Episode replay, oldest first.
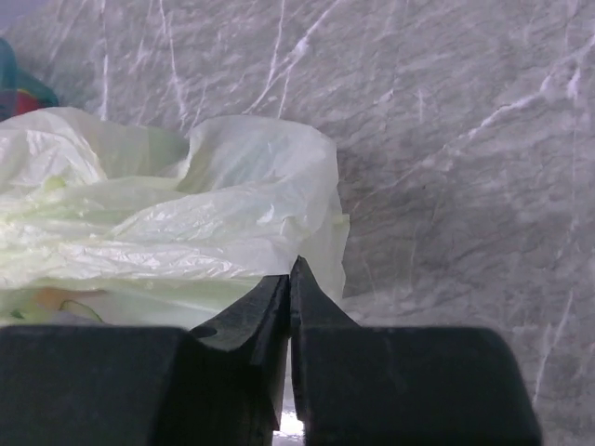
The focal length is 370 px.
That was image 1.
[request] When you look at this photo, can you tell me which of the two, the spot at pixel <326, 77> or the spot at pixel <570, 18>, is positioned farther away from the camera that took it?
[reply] spot at pixel <326, 77>
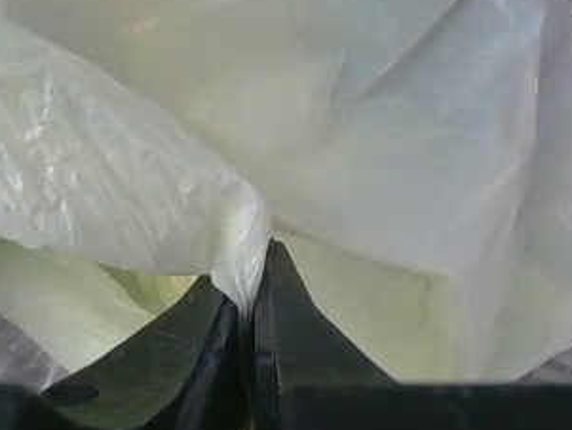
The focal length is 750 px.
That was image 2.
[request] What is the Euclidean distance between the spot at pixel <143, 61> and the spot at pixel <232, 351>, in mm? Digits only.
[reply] 166
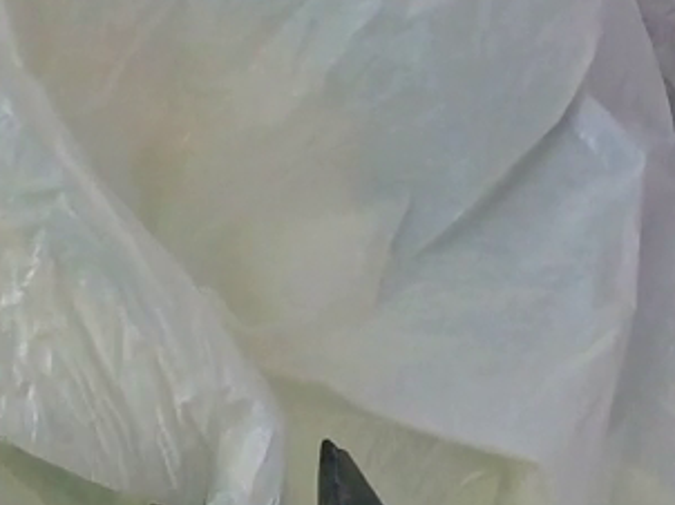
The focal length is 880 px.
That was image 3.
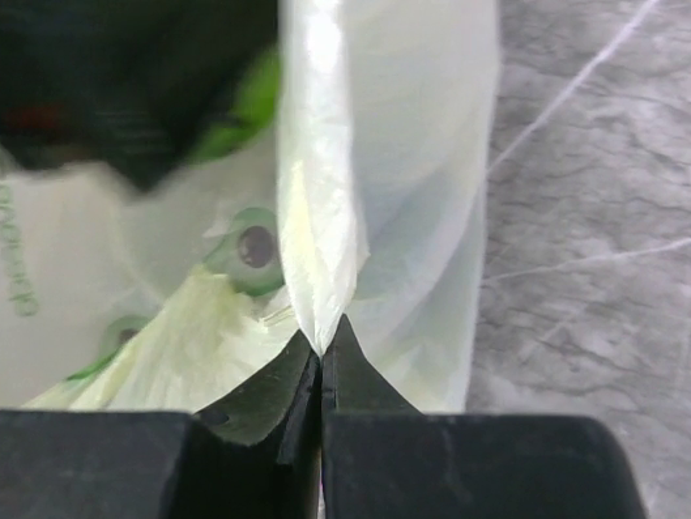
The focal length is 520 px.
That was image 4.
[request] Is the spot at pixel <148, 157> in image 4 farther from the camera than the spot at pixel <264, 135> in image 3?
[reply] no
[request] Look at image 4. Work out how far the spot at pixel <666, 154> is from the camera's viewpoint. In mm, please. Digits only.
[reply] 222
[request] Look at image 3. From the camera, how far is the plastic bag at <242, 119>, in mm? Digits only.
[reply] 247
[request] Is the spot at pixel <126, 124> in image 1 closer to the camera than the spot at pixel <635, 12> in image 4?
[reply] no
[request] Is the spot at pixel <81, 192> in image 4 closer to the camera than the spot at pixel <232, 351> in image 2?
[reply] no
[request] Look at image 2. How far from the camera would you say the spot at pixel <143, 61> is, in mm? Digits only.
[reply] 239
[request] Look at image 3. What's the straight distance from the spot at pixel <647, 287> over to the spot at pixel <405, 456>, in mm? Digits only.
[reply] 79
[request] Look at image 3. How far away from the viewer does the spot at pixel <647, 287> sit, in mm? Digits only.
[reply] 238
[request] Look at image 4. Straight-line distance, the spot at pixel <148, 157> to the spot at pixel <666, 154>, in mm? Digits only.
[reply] 214
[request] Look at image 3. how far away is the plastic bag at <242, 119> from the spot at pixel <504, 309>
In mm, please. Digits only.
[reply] 88
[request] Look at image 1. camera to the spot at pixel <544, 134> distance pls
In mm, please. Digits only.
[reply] 234
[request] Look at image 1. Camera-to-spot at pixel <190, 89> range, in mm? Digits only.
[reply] 384
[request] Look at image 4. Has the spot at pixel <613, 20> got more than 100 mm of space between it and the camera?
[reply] yes
